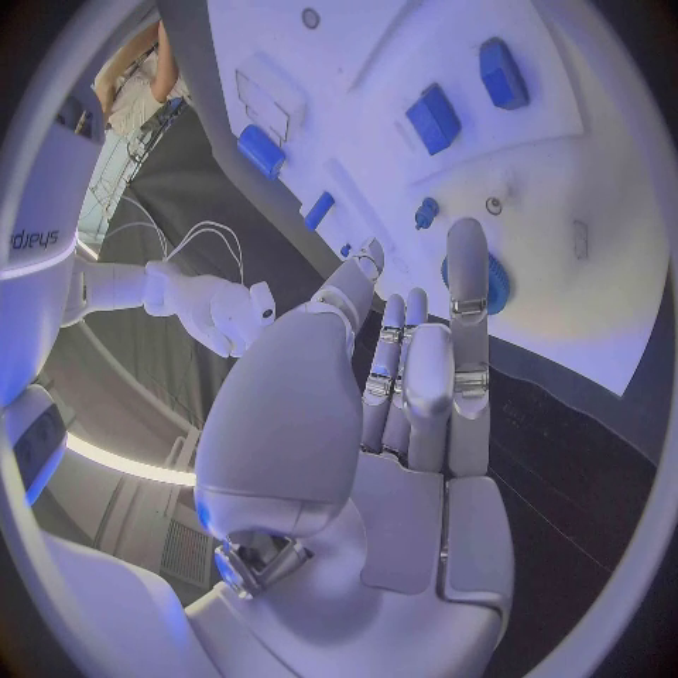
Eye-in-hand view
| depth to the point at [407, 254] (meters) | 0.190 |
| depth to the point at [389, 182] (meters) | 0.132 |
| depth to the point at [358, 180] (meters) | 0.155 |
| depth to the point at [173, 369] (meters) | 1.043 |
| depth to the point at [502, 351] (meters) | 0.190 |
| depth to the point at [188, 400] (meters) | 1.125 |
